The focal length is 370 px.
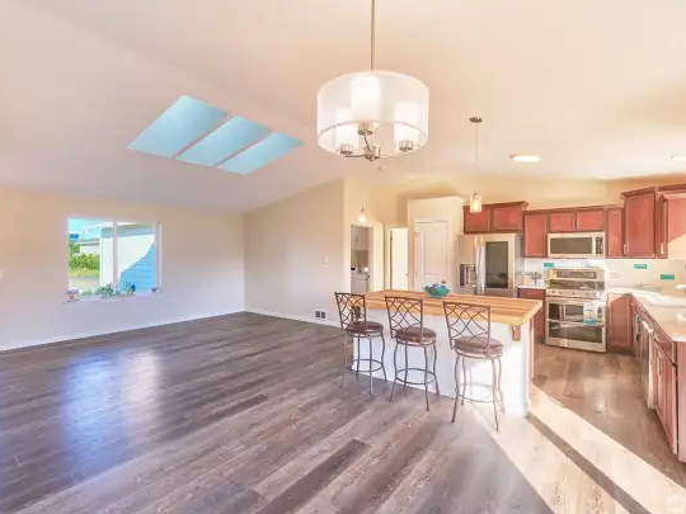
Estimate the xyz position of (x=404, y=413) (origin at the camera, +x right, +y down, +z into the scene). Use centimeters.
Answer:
(54, 134, 318)

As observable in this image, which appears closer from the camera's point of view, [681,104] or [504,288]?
[681,104]

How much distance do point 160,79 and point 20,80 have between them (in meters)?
1.03

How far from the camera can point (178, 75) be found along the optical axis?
3.33 m

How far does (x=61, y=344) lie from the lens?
5651 mm

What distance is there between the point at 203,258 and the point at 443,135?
559cm

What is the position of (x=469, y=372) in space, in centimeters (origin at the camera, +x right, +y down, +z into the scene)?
(120, 109, 347)

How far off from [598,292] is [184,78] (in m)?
5.48

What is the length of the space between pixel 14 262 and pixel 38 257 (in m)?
0.28

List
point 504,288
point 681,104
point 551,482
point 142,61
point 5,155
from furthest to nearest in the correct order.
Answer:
1. point 504,288
2. point 5,155
3. point 142,61
4. point 681,104
5. point 551,482

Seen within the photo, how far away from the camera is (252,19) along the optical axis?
7.72 ft

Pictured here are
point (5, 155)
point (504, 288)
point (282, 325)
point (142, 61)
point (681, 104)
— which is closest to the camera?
point (681, 104)

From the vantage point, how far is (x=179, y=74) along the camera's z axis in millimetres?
3306

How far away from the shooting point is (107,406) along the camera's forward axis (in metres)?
3.42

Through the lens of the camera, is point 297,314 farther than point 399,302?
Yes

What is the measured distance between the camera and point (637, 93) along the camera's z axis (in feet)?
8.27

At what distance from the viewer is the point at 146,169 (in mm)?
5333

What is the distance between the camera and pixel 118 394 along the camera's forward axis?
12.2 ft

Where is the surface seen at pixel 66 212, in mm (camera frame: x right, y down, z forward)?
(-4250, -685, 5966)

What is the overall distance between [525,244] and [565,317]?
4.09 feet

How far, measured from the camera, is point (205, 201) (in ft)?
23.4

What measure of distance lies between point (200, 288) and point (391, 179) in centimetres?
446
